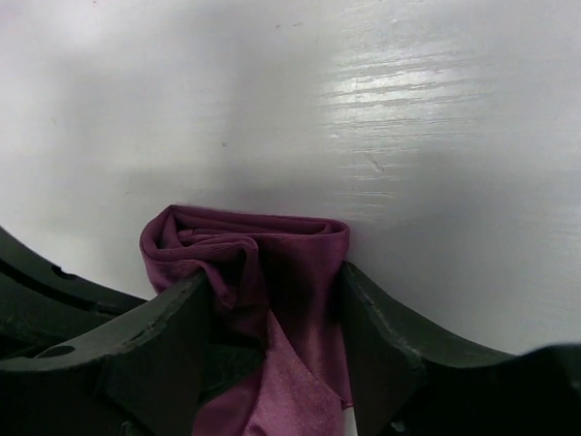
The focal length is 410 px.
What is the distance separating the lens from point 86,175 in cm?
21.2

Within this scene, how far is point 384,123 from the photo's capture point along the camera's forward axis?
0.417ft

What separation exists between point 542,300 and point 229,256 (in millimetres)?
101

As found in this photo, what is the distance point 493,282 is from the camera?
0.408 ft

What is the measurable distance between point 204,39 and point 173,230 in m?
0.075

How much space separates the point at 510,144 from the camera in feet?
0.365

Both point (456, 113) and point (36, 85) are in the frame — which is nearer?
point (456, 113)

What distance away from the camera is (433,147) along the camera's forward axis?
4.79 inches

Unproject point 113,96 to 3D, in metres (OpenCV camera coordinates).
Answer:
(-0.081, -0.055, 0.184)

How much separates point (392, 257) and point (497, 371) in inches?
4.04

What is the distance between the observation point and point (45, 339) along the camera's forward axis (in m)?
0.109

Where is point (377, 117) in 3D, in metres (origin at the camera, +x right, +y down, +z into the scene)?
(0.027, -0.031, 0.128)

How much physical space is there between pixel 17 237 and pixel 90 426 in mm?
266

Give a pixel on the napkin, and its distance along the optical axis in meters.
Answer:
(267, 244), 0.146 meters

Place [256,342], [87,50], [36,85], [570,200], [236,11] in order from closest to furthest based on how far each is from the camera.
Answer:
1. [570,200]
2. [236,11]
3. [256,342]
4. [87,50]
5. [36,85]

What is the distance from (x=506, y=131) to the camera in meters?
0.111

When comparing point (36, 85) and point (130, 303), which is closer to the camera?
point (130, 303)

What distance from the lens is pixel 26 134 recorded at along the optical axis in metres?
0.230
